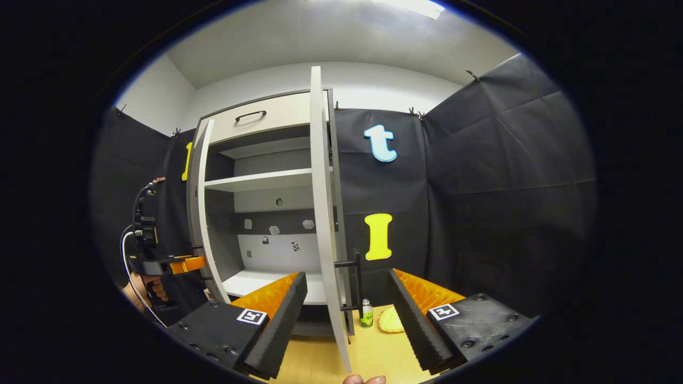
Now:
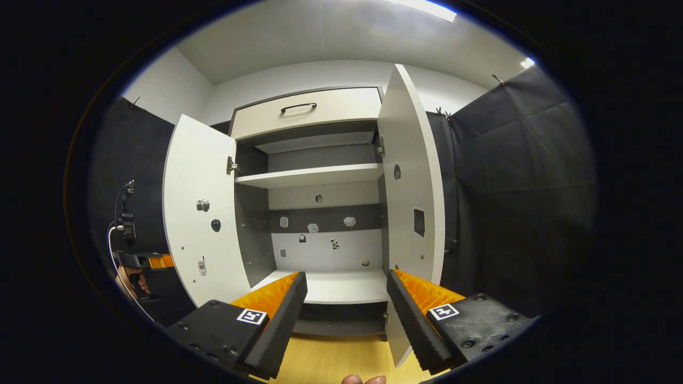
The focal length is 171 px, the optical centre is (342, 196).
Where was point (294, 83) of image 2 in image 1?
[269, 87]
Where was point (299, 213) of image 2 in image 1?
[261, 215]
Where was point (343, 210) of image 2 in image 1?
[302, 213]
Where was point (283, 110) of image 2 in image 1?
[237, 118]
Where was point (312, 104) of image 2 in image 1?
[262, 112]
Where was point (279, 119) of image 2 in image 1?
[234, 127]
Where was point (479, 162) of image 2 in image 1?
[450, 162]
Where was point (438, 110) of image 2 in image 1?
[411, 110]
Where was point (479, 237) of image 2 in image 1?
[451, 240]
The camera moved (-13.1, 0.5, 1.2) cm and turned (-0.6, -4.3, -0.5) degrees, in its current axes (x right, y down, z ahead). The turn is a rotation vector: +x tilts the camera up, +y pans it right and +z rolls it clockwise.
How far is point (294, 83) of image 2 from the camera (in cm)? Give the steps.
Same point in image 1: (269, 87)
Lens distortion: too large to triangulate
Depth by eye ~ 105.8 cm
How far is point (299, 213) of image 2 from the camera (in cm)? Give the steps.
Same point in image 1: (261, 215)
Lens distortion: too large to triangulate
Depth by eye ~ 76.0 cm
